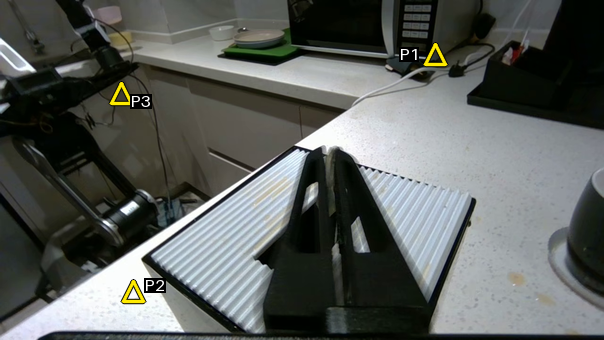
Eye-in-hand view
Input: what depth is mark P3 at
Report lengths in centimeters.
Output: 138.4
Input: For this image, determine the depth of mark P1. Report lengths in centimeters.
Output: 78.7
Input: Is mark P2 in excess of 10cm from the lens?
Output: yes
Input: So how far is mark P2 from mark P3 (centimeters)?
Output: 133.5
